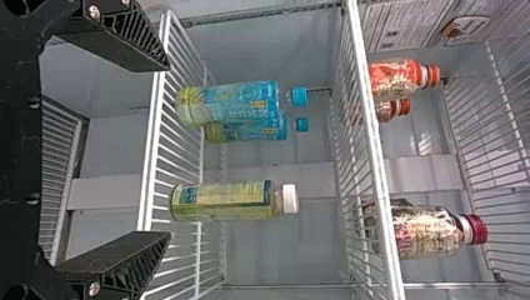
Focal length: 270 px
> Where would the bottle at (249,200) be in the camera's coordinate system (x forward, y right, z down)? Give x, y, z in cm.
(38.5, -2.8, 7.3)
